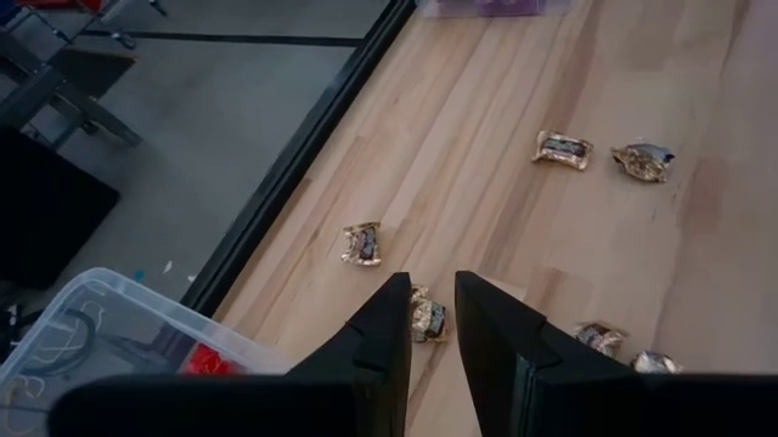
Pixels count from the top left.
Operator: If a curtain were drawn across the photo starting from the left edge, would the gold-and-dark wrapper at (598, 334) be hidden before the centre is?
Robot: no
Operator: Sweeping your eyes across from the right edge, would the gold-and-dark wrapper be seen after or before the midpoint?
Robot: before
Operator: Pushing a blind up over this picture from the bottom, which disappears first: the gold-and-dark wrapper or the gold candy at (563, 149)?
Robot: the gold-and-dark wrapper
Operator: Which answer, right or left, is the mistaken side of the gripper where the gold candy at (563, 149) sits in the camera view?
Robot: left
